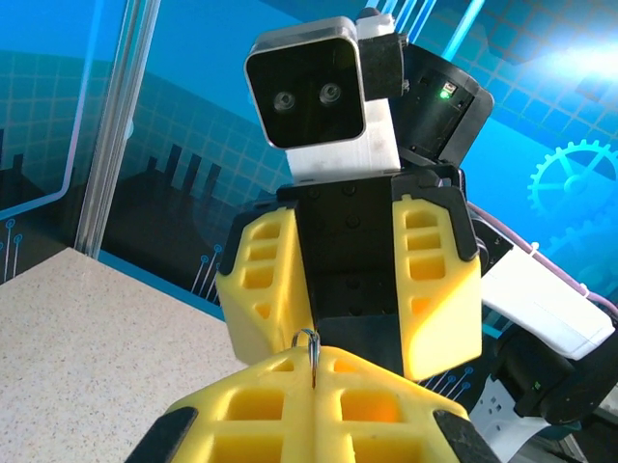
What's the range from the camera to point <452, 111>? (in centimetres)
Point <452, 111> sits about 22.5 cm away.
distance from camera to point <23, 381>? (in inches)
Its depth is about 21.0 in.
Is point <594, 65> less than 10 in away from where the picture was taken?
Nope.
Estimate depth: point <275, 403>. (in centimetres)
Estimated at 7.1 cm.
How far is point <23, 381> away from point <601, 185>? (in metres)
Best guess: 0.963 m.
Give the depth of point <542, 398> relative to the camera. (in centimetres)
About 38.1 cm.
